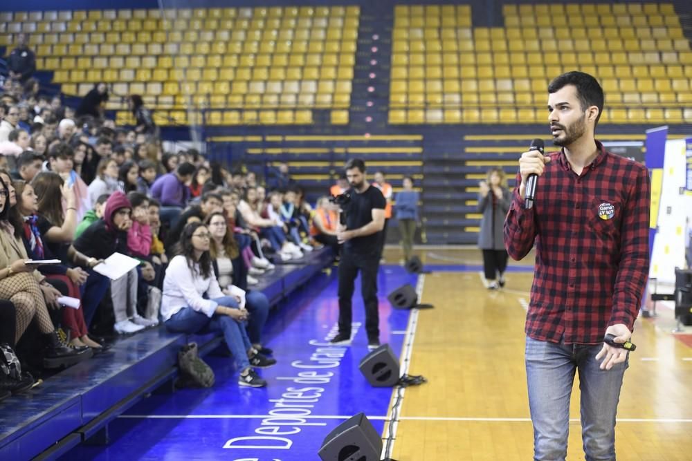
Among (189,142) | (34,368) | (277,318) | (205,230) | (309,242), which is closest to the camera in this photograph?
(34,368)

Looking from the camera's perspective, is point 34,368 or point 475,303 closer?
point 34,368

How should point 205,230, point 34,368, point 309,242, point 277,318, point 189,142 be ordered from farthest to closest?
point 189,142
point 309,242
point 277,318
point 205,230
point 34,368

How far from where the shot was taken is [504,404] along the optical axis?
5727 mm

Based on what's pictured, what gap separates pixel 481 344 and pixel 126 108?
467 inches

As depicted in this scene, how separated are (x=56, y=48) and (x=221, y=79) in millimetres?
3857

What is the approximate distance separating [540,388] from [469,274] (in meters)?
10.6

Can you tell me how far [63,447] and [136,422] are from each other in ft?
3.72

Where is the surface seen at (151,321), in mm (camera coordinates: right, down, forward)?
(-1474, 691, 6691)

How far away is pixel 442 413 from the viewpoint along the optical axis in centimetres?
554

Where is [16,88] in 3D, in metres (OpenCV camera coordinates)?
(-4.95, -2.14, 13.30)

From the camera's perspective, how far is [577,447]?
4.74m

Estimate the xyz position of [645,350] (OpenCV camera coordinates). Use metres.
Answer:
(2.52, 1.01, 7.44)

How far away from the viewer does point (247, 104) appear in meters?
19.3

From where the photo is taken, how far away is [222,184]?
498 inches

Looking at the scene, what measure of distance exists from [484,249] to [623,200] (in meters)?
8.38

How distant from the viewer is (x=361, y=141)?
18.8 meters

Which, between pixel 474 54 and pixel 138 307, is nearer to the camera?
pixel 138 307

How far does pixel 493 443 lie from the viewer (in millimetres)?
4887

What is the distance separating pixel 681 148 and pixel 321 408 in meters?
5.40

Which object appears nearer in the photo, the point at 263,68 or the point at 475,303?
the point at 475,303

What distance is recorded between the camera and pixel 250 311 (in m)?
7.20

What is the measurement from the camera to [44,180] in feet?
19.6
